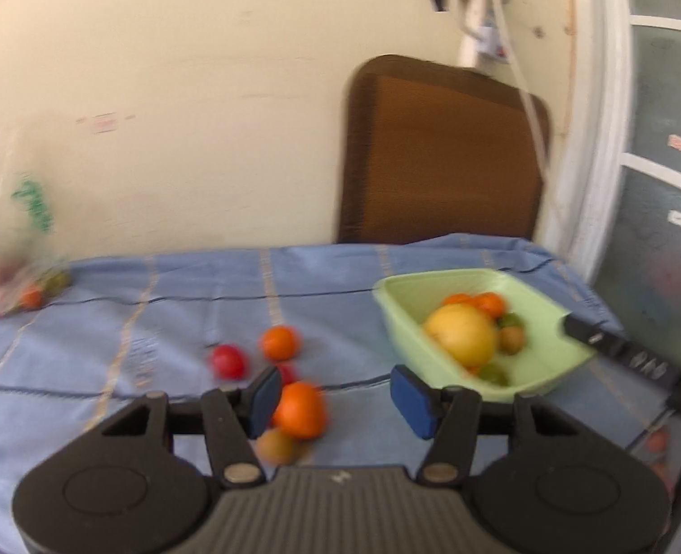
[INFO] the surface at 535,250 camera range (cm): 53
[INFO] the surface at 310,175 camera depth (cm): 44
[INFO] camera-nearest of the surface at 474,407 and the surface at 575,101: surface at 474,407
[INFO] the surface at 147,152 z-depth (cm): 36
[INFO] spatial distance the surface at 111,301 to the surface at 147,152 (cm): 19
[INFO] the surface at 588,131 depth value (cm): 45
[INFO] camera depth of the surface at 111,301 (cm): 33
